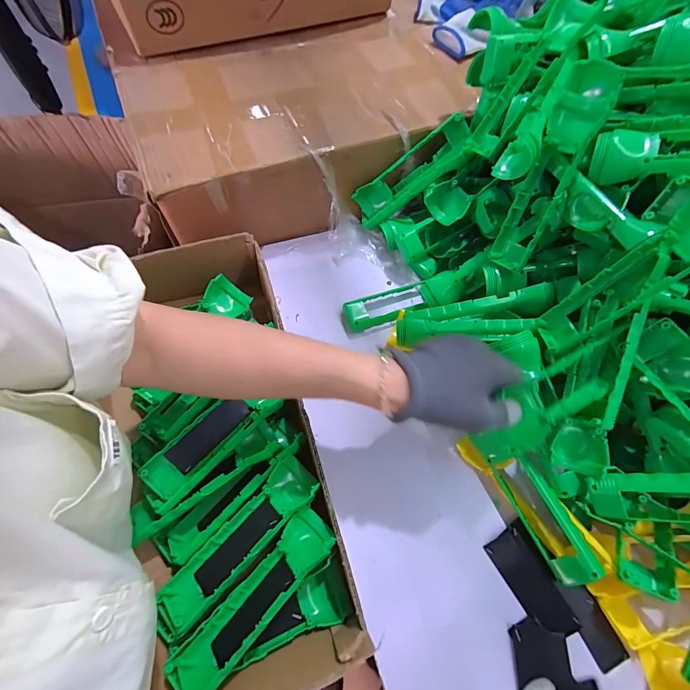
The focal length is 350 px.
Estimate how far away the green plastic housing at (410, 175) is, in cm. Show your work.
Opposite edges: (362, 214), (470, 129)
Actual size: about 18.2 cm
Size in the image = sqrt((470 - 362)^2 + (214 - 129)^2) = 137 px
Depth = focal length * actual size / size in the image = 350 * 18.2 / 137 = 46.5 cm
